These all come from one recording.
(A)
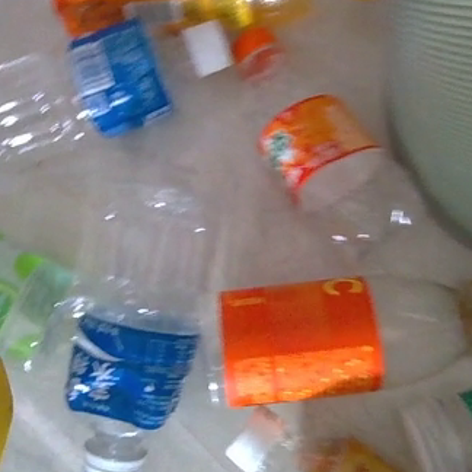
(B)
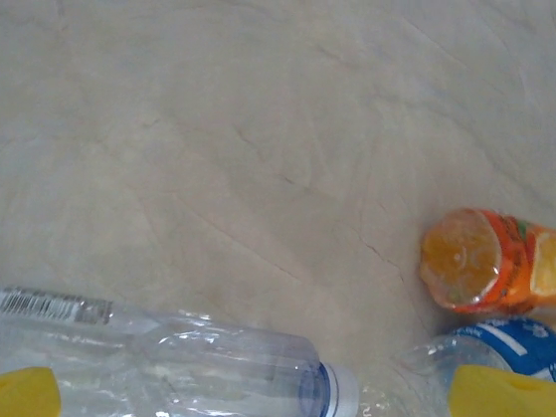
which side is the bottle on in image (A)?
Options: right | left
right
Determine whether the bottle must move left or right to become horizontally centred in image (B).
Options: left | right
left
